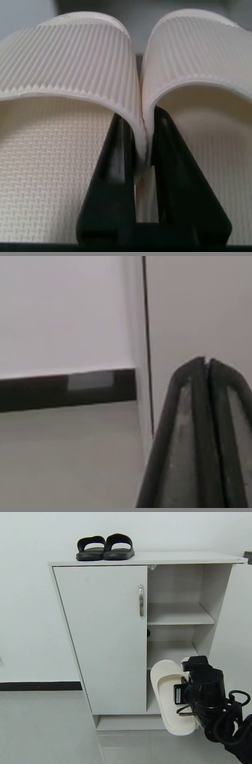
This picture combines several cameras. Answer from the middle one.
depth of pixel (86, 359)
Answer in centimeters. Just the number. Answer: 100.0
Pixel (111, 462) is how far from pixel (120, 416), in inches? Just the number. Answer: 4.5
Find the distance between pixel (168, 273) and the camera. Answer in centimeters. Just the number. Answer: 59.1
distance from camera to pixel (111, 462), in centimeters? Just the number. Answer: 93.1
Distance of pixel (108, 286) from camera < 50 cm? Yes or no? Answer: No
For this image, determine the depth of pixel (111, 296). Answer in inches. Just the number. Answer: 36.4
